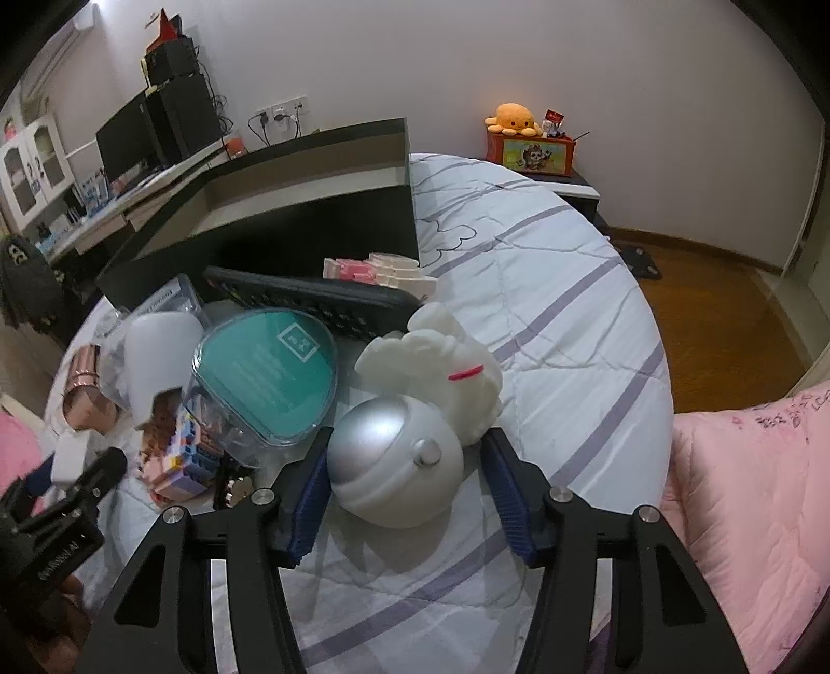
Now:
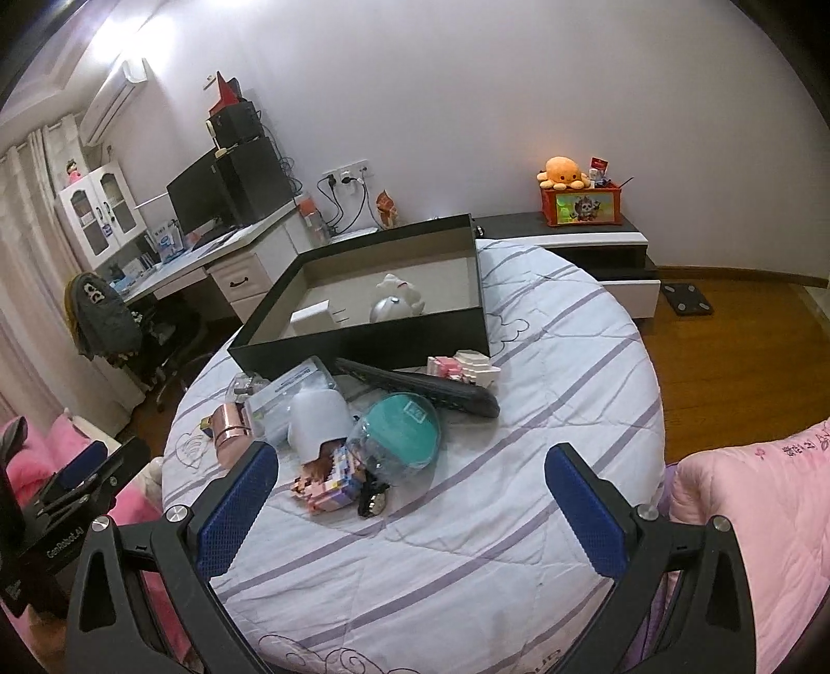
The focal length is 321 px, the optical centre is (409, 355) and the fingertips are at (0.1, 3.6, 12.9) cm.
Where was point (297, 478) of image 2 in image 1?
[140, 449]
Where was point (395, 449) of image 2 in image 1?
[248, 408]
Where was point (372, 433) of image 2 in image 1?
[210, 377]
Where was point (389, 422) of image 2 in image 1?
[245, 359]
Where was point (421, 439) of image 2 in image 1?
[301, 389]
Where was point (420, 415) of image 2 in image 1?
[306, 348]
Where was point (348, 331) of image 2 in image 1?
[222, 232]
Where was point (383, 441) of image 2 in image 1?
[226, 392]
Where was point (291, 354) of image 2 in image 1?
[158, 276]
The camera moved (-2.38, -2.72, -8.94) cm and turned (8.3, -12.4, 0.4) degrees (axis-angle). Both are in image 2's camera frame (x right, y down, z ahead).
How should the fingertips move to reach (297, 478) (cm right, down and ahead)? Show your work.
Match in image 1: (140, 449)
Lens distortion: too large to triangulate
Depth ≈ 23.4 cm
Right of the camera ≈ -9.0 cm
Down from the camera ≈ 9.9 cm
From the fingertips = (right, down, depth) - fingertips = (-9.0, 9.9, 23.4) - (0.1, 3.6, 12.9) = (-9.1, 6.3, 10.5) cm
If I closed now, would that point be between the fingertips? no
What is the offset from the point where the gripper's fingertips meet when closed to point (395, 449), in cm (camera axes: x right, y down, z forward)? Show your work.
Match in image 1: (248, 408)
Lens distortion: too large to triangulate
Depth ≈ 19.3 cm
Right of the camera ≈ -0.8 cm
Down from the camera ≈ 5.8 cm
From the fingertips = (right, down, depth) - fingertips = (-0.8, 5.8, 19.3) - (0.1, 3.6, 12.9) = (-0.9, 2.2, 6.4) cm
If I closed now, would that point be between the fingertips? no
